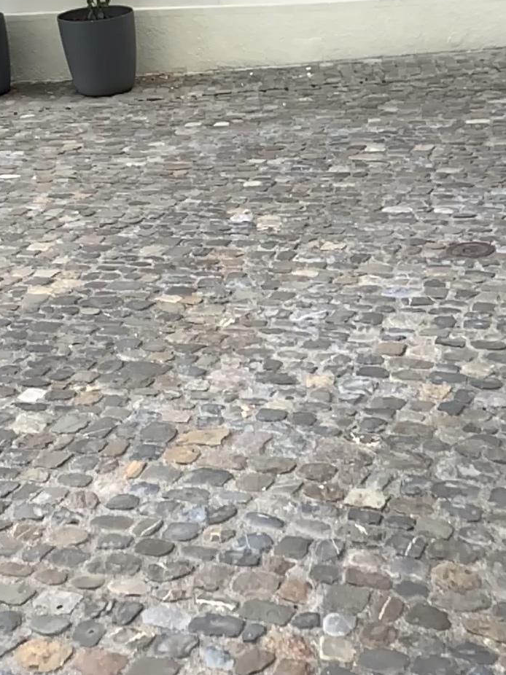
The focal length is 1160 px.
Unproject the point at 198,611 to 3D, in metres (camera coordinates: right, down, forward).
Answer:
(-0.12, 0.59, 2.54)

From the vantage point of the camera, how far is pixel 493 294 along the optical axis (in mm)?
3990

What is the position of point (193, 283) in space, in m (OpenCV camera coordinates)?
(-0.23, -0.20, 4.39)

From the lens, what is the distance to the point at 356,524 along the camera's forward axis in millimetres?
2795

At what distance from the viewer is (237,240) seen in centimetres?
481

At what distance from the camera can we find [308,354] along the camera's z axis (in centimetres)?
369

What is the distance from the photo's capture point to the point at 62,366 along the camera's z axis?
12.5 feet

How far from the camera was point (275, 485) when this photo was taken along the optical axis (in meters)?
2.99

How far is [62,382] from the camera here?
12.1ft

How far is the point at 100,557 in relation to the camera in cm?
277

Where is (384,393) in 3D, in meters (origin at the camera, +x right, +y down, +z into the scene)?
(0.39, 0.16, 3.40)

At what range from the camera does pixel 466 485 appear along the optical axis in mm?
2908
